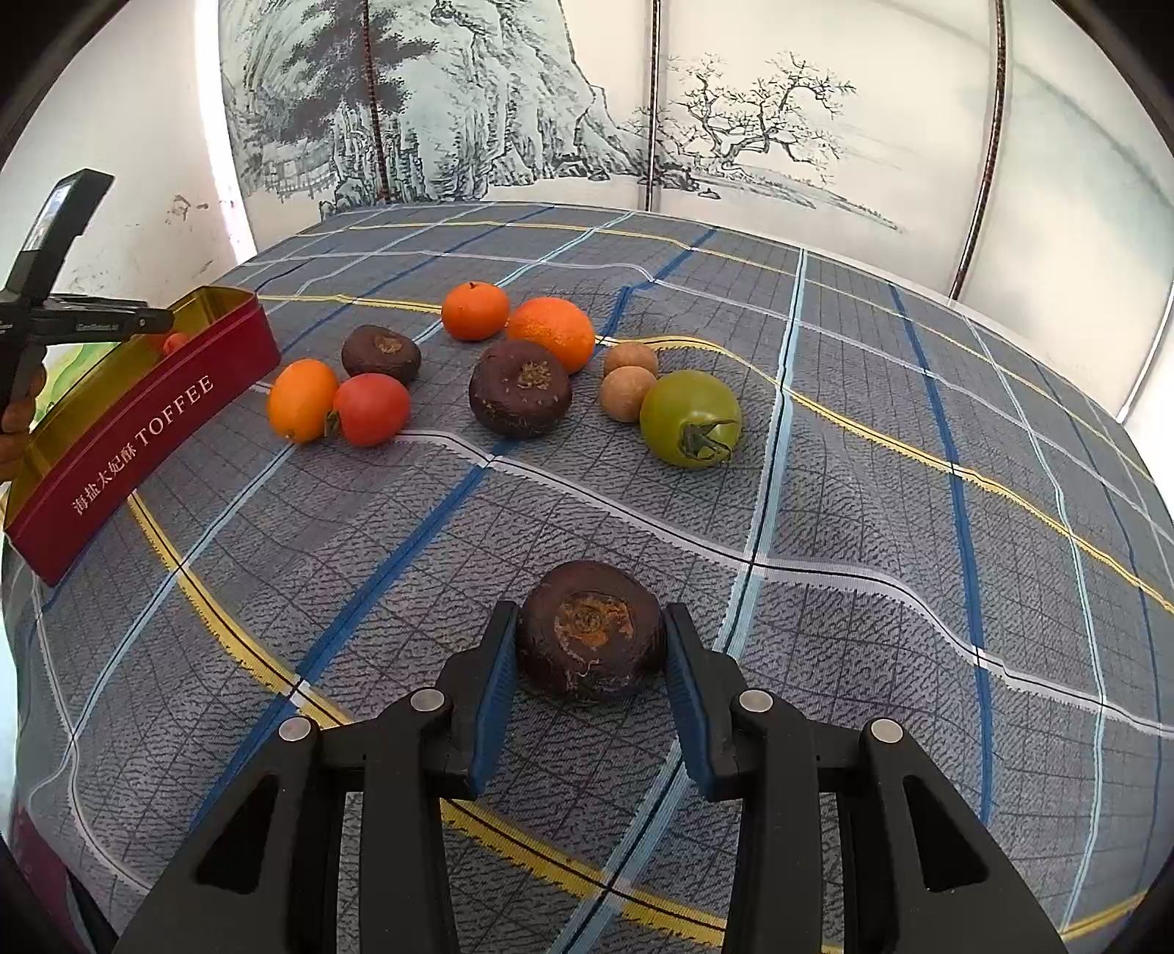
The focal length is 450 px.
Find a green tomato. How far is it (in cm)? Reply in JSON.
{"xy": [690, 419], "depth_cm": 15.4}
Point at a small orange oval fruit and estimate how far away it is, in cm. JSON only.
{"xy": [301, 401], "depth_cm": 16.6}
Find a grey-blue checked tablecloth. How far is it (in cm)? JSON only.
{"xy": [844, 478], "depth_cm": 15.5}
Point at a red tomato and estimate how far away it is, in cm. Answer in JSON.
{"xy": [373, 408], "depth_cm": 16.7}
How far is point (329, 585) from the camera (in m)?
0.13
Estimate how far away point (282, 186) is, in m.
0.66
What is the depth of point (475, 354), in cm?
23.2
